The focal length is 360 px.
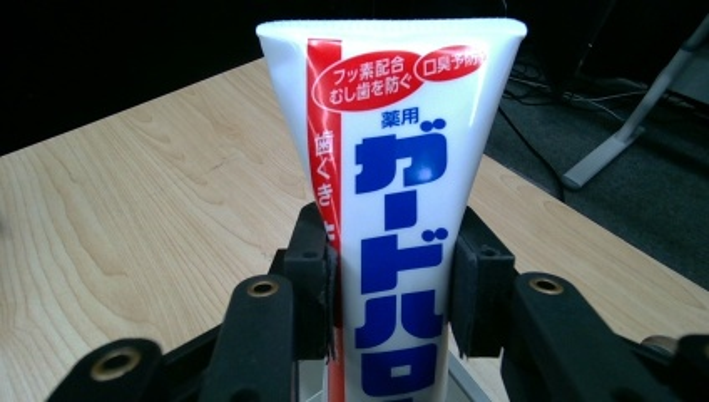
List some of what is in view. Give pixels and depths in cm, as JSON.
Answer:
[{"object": "tube", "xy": [393, 208], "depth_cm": 7.6}]

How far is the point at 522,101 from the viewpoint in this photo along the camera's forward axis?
159.4 cm

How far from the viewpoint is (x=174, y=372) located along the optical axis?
0.196 feet

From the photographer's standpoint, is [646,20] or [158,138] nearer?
[158,138]

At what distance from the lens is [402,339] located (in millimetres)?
84

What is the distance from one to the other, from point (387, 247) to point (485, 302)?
0.023 m

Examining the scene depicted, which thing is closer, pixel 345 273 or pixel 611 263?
pixel 345 273

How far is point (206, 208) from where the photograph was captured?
336 millimetres

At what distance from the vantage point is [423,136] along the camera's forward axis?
7.2 cm

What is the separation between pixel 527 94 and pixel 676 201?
0.696 metres

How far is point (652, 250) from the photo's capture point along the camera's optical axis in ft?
3.652

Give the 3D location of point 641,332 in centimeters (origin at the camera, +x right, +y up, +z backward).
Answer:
(21.5, -9.9, -27.0)

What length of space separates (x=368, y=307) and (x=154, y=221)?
0.304m

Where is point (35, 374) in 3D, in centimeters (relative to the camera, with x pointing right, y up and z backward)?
(-21.2, -11.6, -24.1)

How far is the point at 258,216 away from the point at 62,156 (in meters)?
0.228

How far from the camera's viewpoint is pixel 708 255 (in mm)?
1106

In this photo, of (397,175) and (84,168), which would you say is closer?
(397,175)

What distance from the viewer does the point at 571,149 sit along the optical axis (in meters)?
1.395
